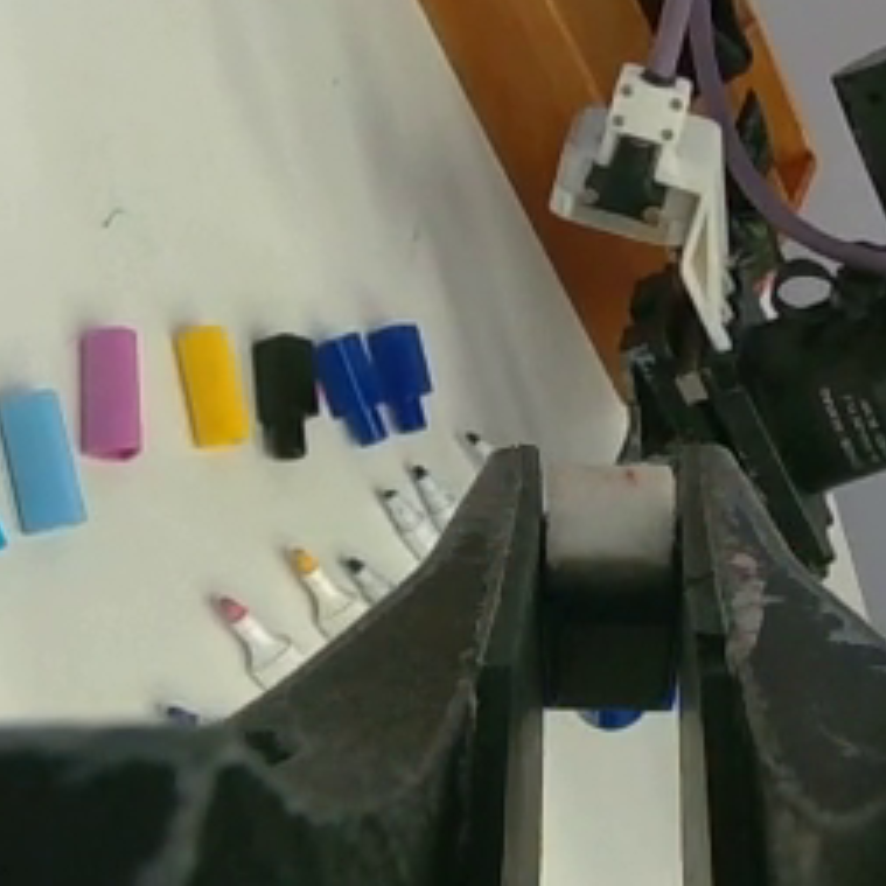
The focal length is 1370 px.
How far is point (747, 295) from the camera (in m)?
0.440
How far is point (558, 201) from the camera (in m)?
0.402
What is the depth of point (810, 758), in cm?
7.0
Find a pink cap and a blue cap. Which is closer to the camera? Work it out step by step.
Pink cap: at (110, 421), depth: about 31.6 cm
Blue cap: at (397, 351), depth: about 42.3 cm
Depths: 31.6 < 42.3
Closer to the camera: pink cap
